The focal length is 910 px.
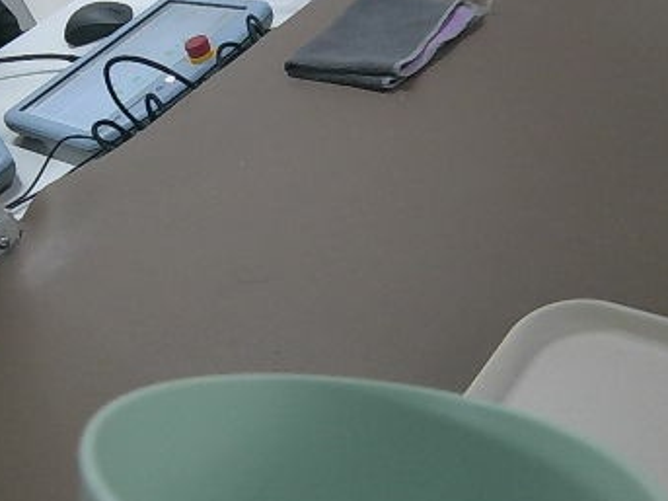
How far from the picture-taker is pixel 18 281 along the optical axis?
0.632 m

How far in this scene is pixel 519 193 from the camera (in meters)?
0.544

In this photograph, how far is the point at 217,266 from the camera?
0.577 meters

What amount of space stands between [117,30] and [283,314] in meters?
0.748

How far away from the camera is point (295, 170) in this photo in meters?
0.634

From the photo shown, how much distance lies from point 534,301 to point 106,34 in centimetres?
91.2

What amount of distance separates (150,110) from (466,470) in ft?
2.453

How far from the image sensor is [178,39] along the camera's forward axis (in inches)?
42.06

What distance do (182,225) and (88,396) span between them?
152 millimetres

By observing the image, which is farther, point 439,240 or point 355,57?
point 355,57

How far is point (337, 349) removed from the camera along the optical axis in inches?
19.21

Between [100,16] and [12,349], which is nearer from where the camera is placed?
[12,349]

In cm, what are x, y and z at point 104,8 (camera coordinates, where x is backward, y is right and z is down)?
(-124.9, -32.7, -34.4)

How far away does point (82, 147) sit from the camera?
94.1 centimetres

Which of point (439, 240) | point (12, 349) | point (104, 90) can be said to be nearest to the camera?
point (439, 240)

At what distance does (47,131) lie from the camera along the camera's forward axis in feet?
3.236

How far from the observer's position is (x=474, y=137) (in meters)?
0.601

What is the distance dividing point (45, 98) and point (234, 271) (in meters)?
0.610

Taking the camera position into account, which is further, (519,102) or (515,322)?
(519,102)

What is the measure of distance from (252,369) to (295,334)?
0.031 metres

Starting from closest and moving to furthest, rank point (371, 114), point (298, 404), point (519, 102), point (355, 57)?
point (298, 404) < point (519, 102) < point (371, 114) < point (355, 57)

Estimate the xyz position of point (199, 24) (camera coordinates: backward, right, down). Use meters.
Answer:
(-1.083, -0.164, -0.276)

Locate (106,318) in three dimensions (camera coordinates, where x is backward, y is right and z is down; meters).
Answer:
(-0.568, -0.144, 0.043)
